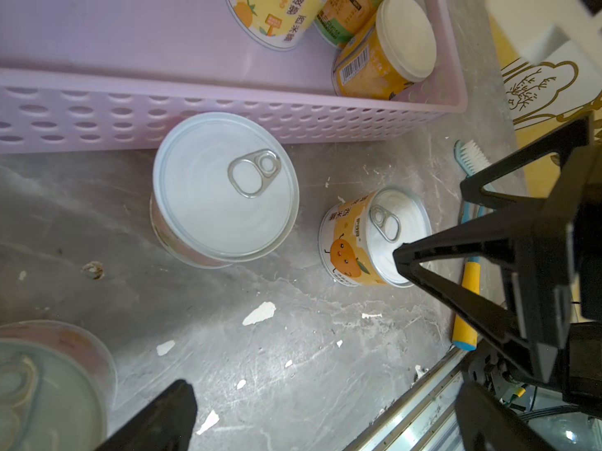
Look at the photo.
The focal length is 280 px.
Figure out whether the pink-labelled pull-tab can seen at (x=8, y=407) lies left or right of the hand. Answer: left
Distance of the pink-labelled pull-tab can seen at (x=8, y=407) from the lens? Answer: ~95 mm
